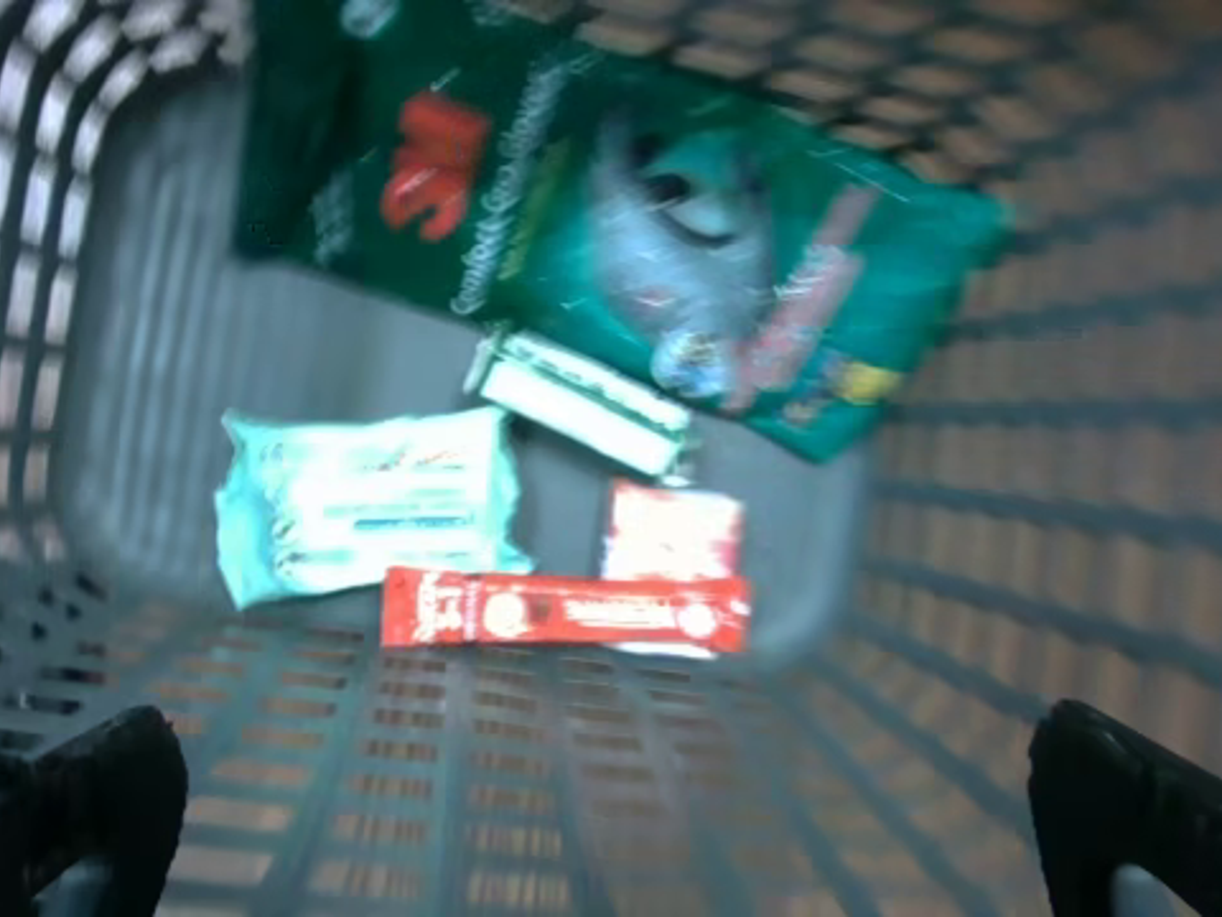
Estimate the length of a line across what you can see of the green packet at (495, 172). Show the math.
Actual span ~ 28.9 cm
Endpoints: (253, 84), (935, 332)
Apparent span = sqrt((935 - 253)**2 + (332 - 84)**2) = 726 px
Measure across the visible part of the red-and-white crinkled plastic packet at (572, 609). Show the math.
Actual span ~ 16.6 cm
Endpoints: (382, 607), (746, 612)
Apparent span = sqrt((746 - 382)**2 + (612 - 607)**2) = 364 px
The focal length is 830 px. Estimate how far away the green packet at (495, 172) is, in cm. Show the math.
Distance = focal length * actual span / apparent span = 830 * 28.9 / 726 = 33.0 cm
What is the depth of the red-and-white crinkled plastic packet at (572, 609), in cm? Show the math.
Distance = focal length * actual span / apparent span = 830 * 16.6 / 364 = 37.9 cm
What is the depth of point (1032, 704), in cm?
27.1
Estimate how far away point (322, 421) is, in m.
0.361
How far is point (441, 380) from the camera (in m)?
0.368
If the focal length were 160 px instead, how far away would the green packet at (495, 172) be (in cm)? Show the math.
Distance = focal length * actual span / apparent span = 160 * 28.9 / 726 = 6.4 cm
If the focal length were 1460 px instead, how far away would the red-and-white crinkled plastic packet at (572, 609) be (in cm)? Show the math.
Distance = focal length * actual span / apparent span = 1460 * 16.6 / 364 = 66.6 cm
